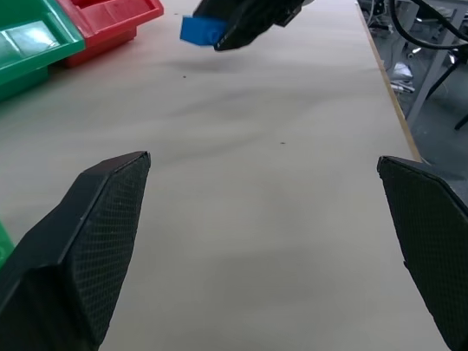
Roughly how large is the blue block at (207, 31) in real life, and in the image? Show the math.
Physical span ≈ 3.4 cm
Opposite edges: (181, 28), (222, 34)
Apparent span = √((222 − 181)² + (34 − 28)²) = 41 px
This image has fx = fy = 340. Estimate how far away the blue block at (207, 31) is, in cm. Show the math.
Depth = focal length × physical span / apparent span = 340 × 3.4 / 41 = 28.2 cm
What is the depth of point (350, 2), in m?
0.660
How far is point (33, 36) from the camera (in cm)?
20.7
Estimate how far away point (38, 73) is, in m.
0.229
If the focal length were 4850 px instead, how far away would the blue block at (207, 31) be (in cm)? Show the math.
Depth = focal length × physical span / apparent span = 4850 × 3.4 / 41 = 402.2 cm
